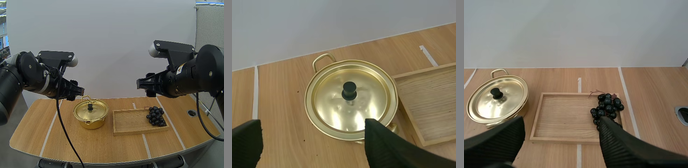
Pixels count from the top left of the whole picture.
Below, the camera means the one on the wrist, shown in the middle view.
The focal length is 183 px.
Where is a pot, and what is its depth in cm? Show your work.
Pixel: (350, 98)
Edges: (306, 90), (396, 109)
Size in the image = √((396 − 306)² + (109 − 90)²) = 92 px
Physical size ≈ 16.9 cm
Depth = focal length × physical size / size in the image = 183 × 16.9 / 92 = 33.6 cm
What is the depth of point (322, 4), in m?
0.40
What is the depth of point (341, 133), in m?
0.30
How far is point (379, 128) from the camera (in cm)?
9.8
